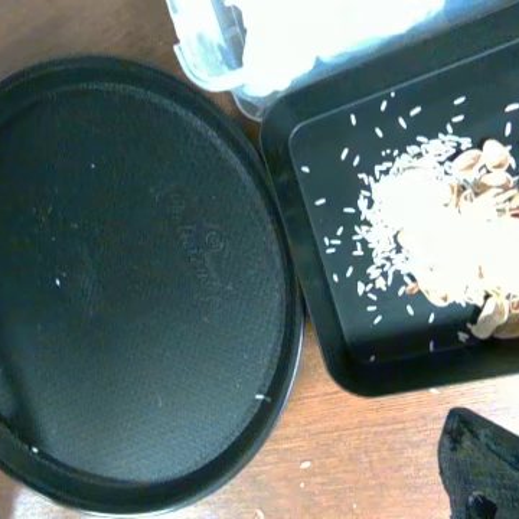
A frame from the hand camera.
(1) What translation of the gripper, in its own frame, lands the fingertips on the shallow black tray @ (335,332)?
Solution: right 7.9 centimeters / down 10.3 centimeters / forward 19.2 centimeters
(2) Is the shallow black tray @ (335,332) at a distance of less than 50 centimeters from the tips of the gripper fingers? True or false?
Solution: true
